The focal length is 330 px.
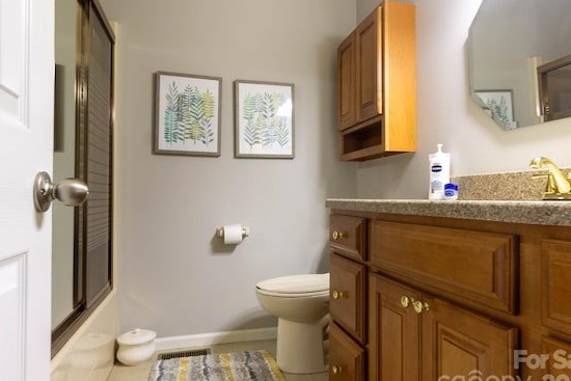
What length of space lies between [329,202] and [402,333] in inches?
22.9

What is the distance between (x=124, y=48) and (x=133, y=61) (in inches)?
3.7

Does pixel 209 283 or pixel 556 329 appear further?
pixel 209 283

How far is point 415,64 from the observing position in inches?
70.0

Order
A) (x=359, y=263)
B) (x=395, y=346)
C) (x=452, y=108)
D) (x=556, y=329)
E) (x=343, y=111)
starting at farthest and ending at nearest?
(x=343, y=111) → (x=452, y=108) → (x=359, y=263) → (x=395, y=346) → (x=556, y=329)

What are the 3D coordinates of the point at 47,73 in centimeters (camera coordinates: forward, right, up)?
(58, -41, 20)

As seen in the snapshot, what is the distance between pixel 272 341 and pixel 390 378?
1395 mm

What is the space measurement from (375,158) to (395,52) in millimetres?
662

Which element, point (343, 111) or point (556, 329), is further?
point (343, 111)

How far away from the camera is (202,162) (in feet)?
7.06

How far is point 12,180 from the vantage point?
0.44 m

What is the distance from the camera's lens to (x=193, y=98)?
83.7 inches

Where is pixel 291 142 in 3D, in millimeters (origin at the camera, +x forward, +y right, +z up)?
(2294, 39, 331)

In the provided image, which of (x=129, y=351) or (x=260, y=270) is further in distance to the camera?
(x=260, y=270)

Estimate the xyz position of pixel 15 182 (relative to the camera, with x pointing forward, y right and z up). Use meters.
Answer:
(0.45, -0.36, 0.01)

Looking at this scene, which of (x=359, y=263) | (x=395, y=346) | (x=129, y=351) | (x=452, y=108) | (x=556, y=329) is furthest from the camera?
(x=129, y=351)

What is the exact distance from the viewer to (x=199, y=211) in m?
2.14

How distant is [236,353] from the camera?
78.1 inches

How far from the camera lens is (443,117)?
1.60 m

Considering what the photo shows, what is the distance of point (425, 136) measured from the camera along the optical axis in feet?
5.66

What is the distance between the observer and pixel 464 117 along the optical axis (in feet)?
4.87

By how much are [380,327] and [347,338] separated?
0.26 m

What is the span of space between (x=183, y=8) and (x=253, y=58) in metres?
0.53
